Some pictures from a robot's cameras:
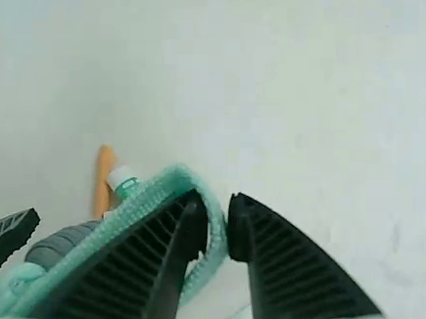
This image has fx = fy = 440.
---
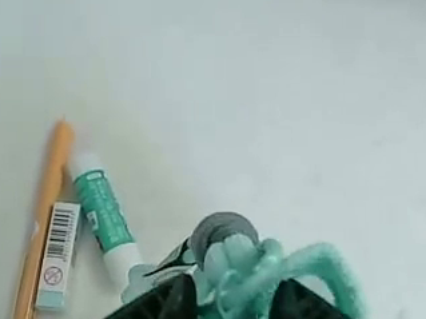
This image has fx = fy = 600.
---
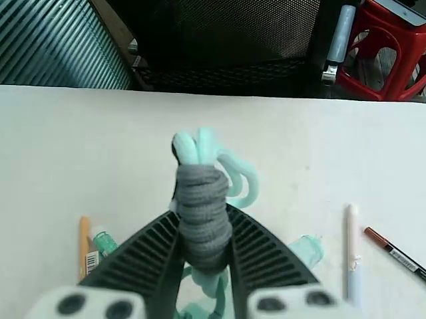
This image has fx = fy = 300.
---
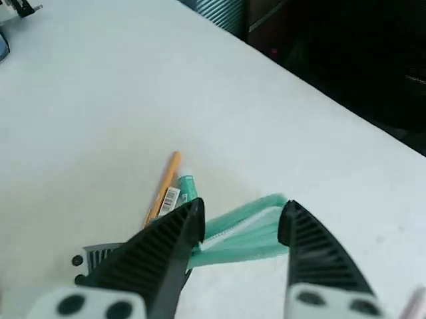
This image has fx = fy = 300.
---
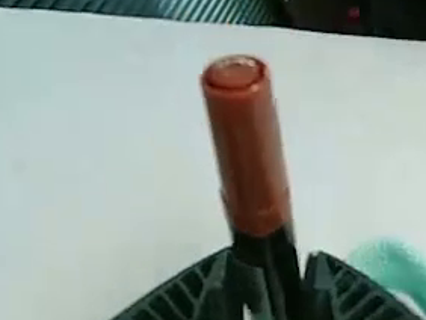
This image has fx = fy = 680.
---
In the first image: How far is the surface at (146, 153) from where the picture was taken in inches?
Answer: 13.4 inches.
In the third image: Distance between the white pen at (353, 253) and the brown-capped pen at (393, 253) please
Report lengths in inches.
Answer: 1.7 inches.
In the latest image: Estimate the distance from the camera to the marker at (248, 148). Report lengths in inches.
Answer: 5.0 inches.
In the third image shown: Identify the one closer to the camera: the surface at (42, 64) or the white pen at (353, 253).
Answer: The white pen at (353, 253).
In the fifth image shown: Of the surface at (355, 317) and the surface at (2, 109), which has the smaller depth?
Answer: The surface at (355, 317).
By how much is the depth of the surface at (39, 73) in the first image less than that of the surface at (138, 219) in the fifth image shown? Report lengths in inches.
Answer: 3.1 inches.
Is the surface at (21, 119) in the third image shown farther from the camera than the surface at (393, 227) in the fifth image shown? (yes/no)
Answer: Yes.
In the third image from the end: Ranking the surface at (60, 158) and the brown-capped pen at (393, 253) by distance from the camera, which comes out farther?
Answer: The surface at (60, 158).
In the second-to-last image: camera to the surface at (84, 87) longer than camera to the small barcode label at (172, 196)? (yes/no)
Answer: Yes.
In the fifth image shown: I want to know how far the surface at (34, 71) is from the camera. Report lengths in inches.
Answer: 21.9 inches.
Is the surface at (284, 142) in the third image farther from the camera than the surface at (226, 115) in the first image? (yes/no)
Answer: Yes.
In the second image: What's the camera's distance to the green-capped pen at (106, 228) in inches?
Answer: 13.1 inches.
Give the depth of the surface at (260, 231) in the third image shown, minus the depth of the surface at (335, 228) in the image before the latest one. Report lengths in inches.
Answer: -10.5 inches.
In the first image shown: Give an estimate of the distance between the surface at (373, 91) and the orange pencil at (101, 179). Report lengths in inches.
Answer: 8.3 inches.
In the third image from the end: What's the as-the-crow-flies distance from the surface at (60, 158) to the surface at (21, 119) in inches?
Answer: 4.6 inches.
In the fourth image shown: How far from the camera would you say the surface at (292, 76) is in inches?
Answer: 18.7 inches.
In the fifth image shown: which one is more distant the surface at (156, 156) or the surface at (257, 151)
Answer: The surface at (156, 156).
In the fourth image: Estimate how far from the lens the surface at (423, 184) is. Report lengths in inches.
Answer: 16.3 inches.
